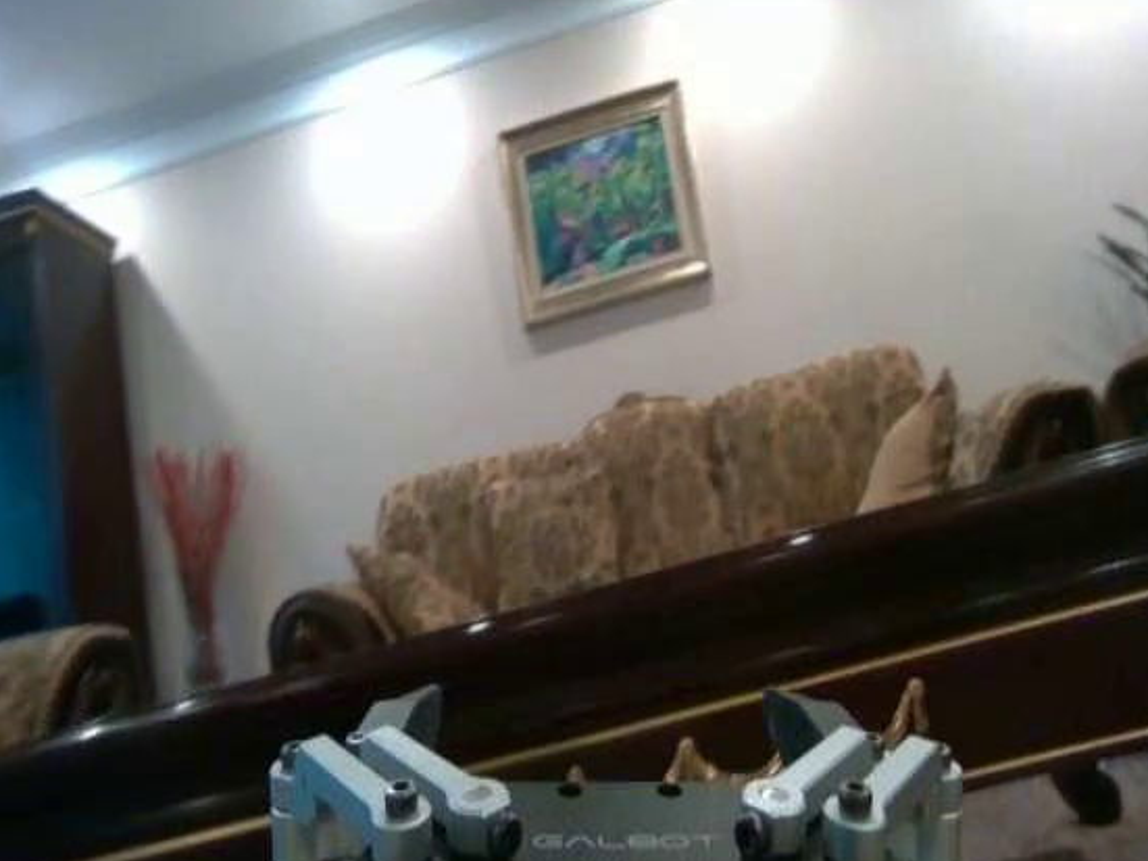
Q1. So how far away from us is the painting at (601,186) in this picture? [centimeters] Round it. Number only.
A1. 284

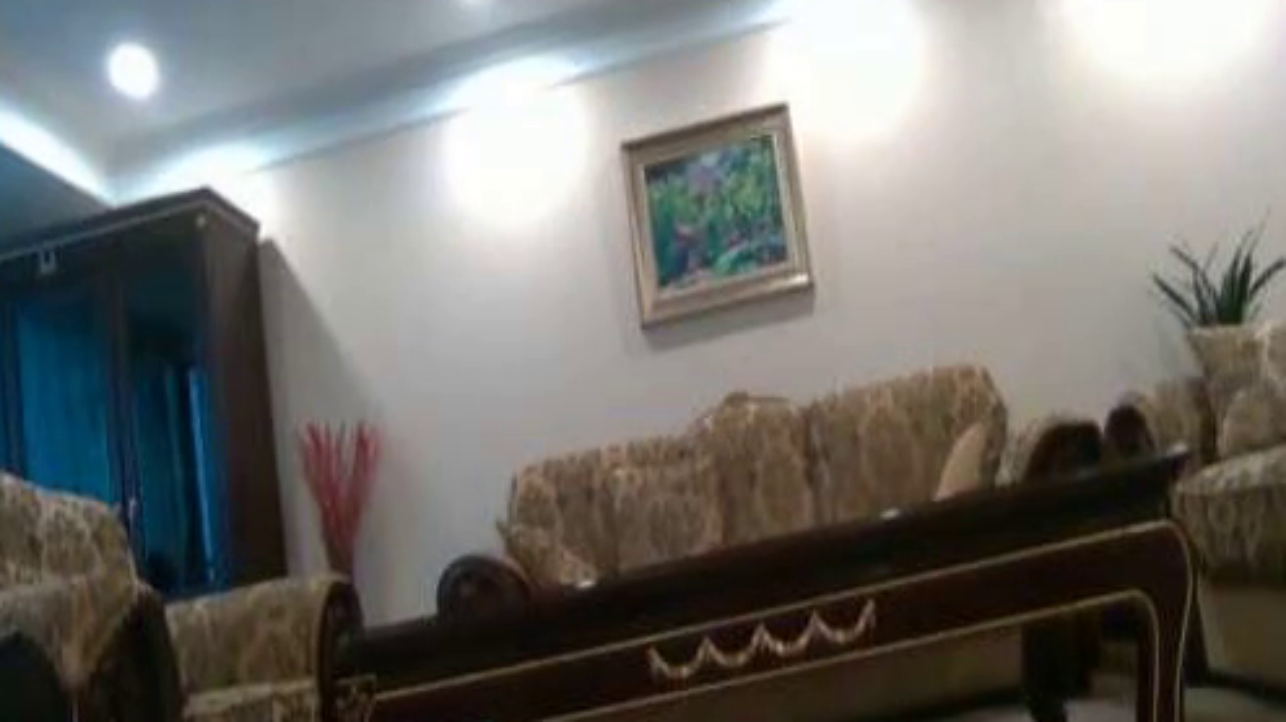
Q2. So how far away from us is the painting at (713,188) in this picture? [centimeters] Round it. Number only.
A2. 384

